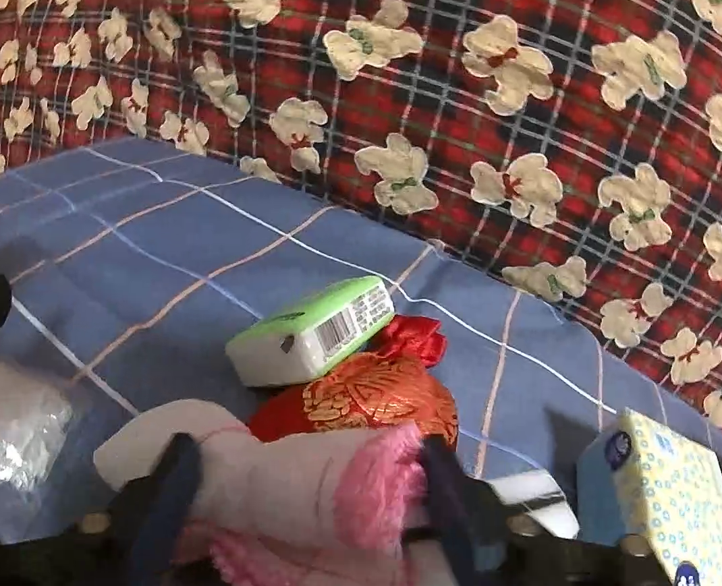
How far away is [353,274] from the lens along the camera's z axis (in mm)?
289

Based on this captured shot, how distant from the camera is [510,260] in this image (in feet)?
1.125

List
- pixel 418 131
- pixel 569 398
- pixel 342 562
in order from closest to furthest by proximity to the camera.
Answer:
pixel 342 562 → pixel 569 398 → pixel 418 131

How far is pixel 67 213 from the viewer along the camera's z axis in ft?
0.816

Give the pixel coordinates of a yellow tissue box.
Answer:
[665, 530]

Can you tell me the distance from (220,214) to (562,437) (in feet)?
0.940

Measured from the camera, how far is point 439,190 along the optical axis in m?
0.332

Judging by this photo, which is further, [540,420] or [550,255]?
[550,255]

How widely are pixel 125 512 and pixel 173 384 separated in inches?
4.23

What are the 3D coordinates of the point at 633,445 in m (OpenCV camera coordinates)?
(0.134, 0.067, 0.158)

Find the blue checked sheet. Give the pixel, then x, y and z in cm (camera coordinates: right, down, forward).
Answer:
[139,247], at (-14.2, -3.3, 24.0)

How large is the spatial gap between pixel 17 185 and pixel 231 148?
0.721 ft

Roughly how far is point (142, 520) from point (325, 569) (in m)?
0.045

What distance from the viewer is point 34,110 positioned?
450mm

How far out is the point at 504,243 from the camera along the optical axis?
0.336 metres

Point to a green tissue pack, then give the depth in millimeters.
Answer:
(314, 334), 158 millimeters

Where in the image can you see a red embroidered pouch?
(362, 402)

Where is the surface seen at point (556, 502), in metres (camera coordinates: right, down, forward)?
(0.067, 0.066, 0.114)

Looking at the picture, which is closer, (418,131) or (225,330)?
(225,330)

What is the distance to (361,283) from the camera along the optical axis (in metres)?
0.195

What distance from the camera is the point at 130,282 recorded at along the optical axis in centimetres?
21.1
